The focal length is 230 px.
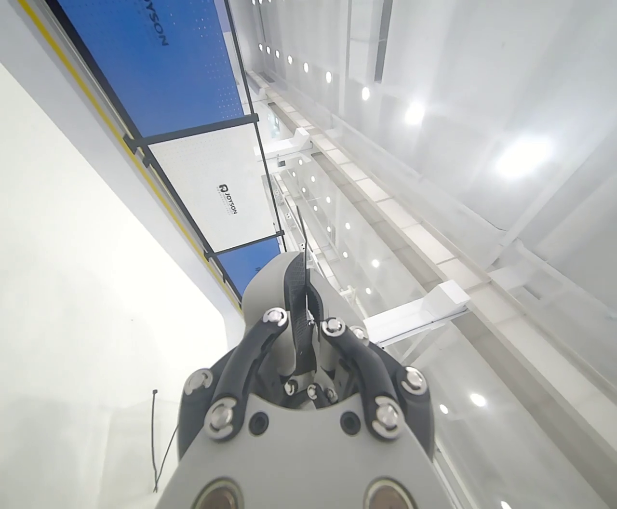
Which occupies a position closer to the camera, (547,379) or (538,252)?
(547,379)

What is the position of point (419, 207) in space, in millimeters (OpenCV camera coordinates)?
(2020, -1058, 3818)

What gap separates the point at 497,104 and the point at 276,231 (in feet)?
9.589

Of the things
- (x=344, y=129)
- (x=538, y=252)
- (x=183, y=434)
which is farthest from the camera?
(x=344, y=129)

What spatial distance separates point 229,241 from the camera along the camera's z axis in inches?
113.73

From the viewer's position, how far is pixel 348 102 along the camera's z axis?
4.515m

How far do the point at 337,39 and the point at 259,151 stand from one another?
3.887m

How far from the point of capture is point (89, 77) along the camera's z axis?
145.1 cm

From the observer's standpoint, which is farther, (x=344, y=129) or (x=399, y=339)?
(x=344, y=129)

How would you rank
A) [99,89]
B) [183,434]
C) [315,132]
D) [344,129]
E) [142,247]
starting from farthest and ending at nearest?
[315,132] → [344,129] → [99,89] → [142,247] → [183,434]

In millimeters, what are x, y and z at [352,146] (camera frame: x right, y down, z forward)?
(1090, -2744, 4924)

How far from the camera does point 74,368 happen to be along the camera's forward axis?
0.745ft

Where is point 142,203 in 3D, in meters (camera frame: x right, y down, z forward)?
(-1.365, -0.550, 1.837)

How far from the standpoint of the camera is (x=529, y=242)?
8.194 ft

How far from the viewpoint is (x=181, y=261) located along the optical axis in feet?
7.654

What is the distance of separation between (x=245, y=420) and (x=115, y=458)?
1.029 ft

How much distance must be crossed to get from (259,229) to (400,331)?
2347mm

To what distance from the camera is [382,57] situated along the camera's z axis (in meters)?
3.487

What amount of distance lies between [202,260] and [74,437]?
2.933 metres

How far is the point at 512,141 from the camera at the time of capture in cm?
232.5

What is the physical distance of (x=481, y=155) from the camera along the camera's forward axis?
105.54 inches

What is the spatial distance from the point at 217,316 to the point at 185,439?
74.5 centimetres

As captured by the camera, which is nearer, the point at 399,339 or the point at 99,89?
the point at 99,89
